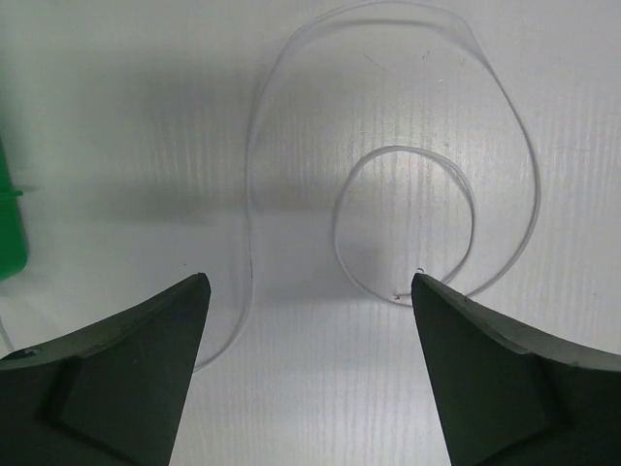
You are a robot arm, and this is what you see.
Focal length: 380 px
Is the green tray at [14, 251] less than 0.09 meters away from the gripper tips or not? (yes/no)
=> No.
